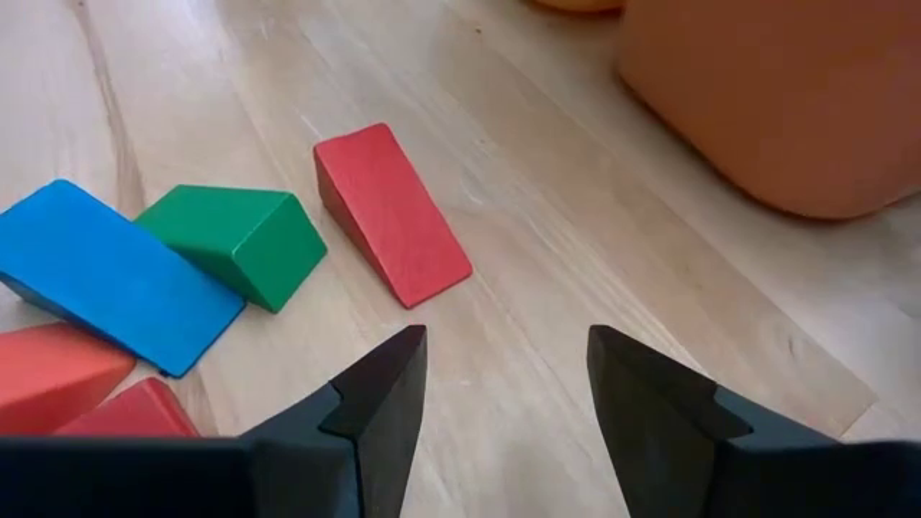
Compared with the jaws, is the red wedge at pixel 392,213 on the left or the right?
left
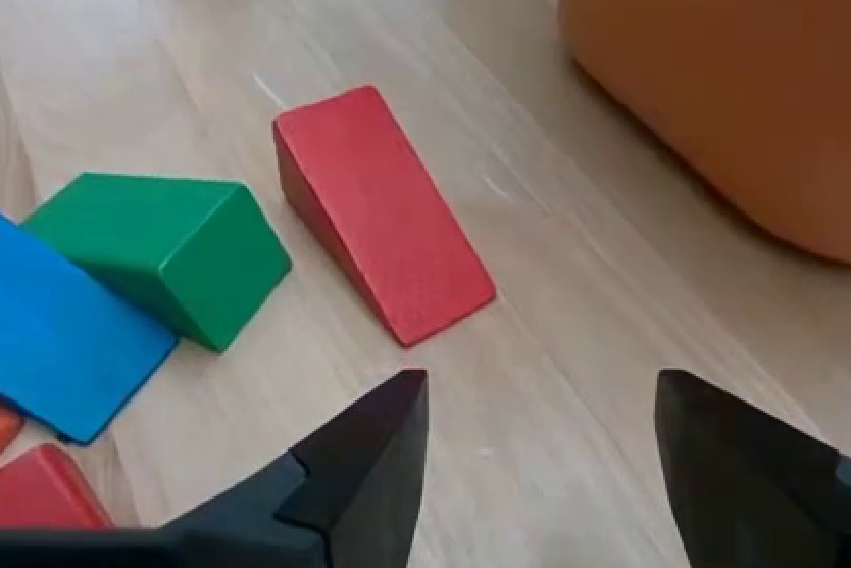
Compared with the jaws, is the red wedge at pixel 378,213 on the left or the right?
left
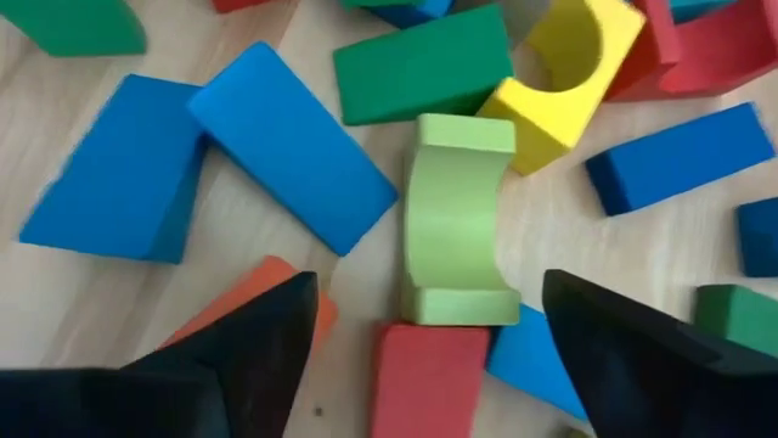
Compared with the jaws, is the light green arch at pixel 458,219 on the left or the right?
right
